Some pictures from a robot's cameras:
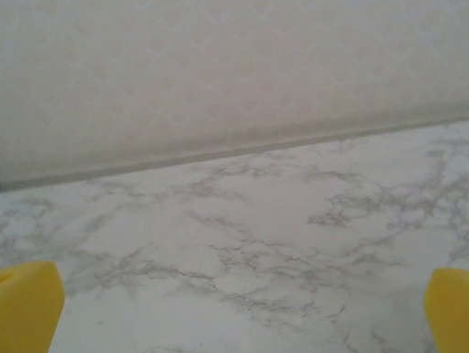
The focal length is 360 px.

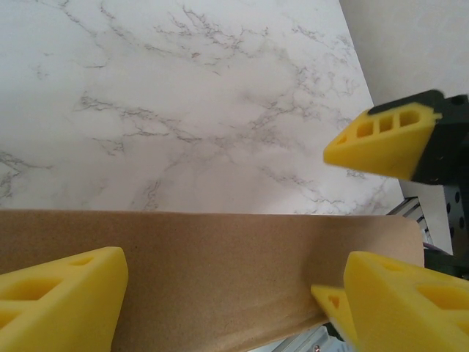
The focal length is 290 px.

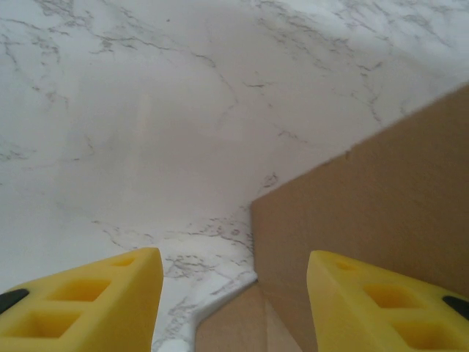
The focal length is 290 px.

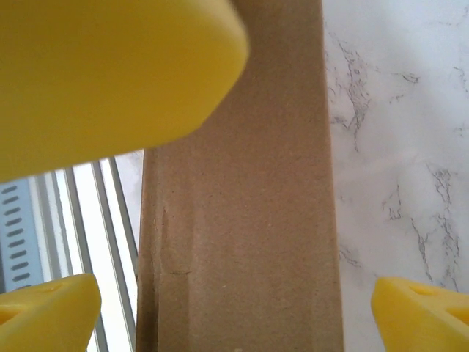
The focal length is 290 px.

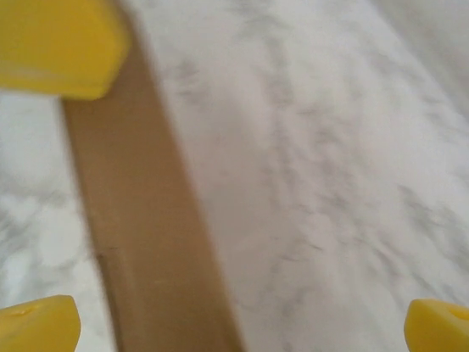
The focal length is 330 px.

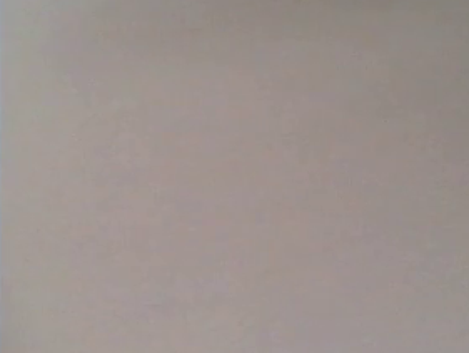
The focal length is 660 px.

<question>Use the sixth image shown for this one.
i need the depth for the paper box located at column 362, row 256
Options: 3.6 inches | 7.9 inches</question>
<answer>7.9 inches</answer>
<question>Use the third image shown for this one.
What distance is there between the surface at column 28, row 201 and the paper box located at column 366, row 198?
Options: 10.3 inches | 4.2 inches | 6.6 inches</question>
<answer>6.6 inches</answer>
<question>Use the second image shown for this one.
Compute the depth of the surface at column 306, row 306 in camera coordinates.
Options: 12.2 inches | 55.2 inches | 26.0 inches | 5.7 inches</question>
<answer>5.7 inches</answer>
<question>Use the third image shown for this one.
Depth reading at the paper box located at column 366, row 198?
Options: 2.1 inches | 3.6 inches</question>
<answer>3.6 inches</answer>
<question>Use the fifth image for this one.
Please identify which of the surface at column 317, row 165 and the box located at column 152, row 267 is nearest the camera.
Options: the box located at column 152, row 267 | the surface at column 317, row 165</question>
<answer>the box located at column 152, row 267</answer>
